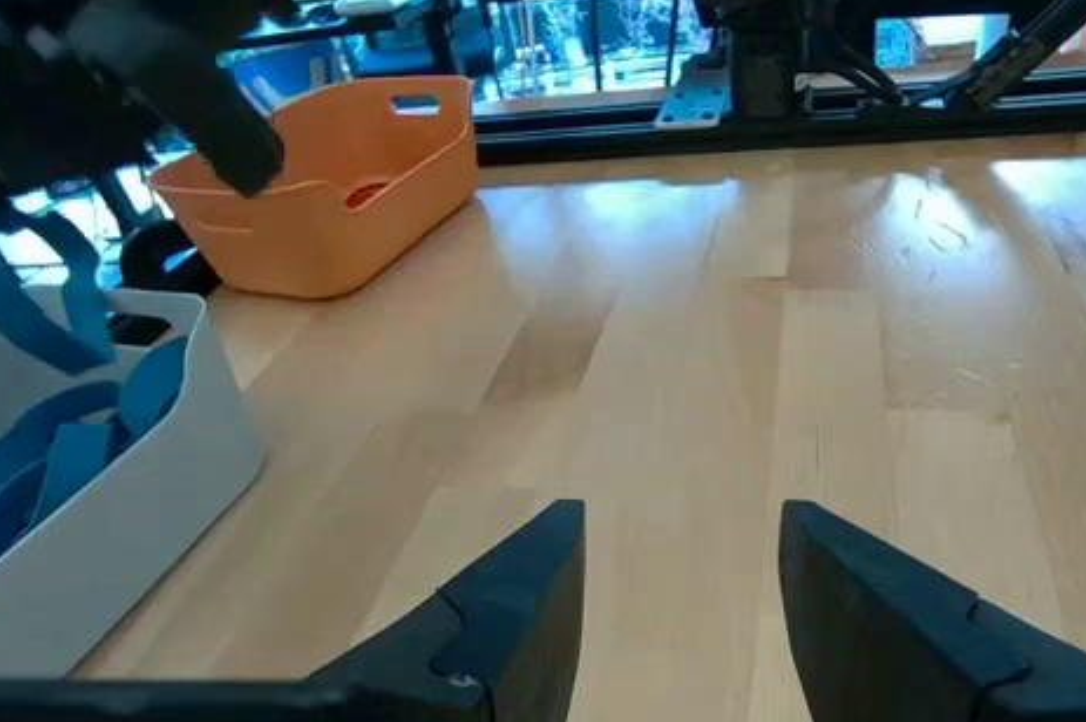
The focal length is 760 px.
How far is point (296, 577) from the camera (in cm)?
29.3
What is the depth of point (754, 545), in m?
0.273
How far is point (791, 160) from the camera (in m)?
0.533
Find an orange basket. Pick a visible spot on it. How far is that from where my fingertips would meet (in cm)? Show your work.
Where the fingertips would meet: pixel (686, 537), depth ≈ 11.0 cm
Orange basket: pixel (378, 134), depth ≈ 59.5 cm
Forward = object depth - fingertip depth = 59.5 - 11.0 = 48.5 cm
Right of the fingertips ≈ -19.7 cm
Down from the fingertips ≈ -23.1 cm
Straight-line distance = sqrt(forward^2 + right^2 + down^2) = sqrt(48.5^2 + (-19.7)^2 + (-23.1)^2) = 57.2 cm
